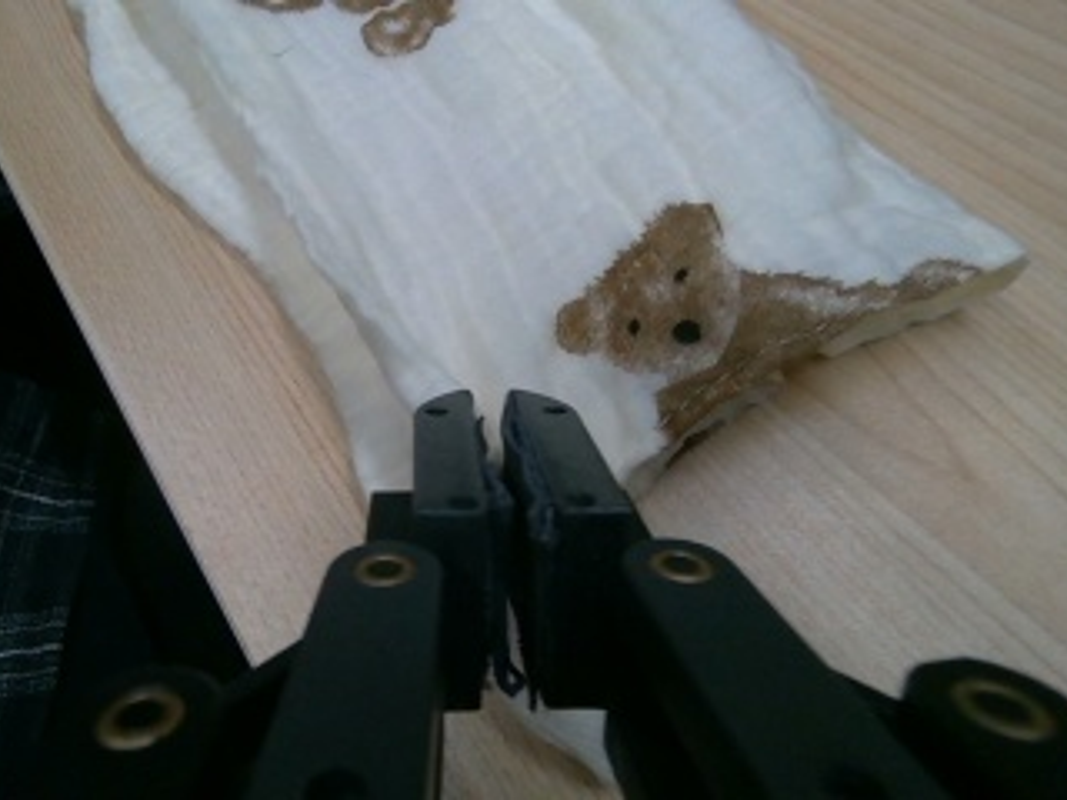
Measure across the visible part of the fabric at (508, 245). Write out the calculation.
Physical size ≈ 15.2 cm
Edge pixels: (235, 245), (1015, 245)
Apparent size = 1015 − 235 = 780 px
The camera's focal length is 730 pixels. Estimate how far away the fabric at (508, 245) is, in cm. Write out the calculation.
Depth = focal length × physical size ÷ apparent size = 730 × 15.2 ÷ 780 = 14.2 cm
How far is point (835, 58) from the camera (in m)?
0.171
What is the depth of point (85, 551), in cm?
21.0
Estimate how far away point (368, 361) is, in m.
0.134
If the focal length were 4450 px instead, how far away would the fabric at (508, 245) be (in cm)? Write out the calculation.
Depth = focal length × physical size ÷ apparent size = 4450 × 15.2 ÷ 780 = 86.7 cm
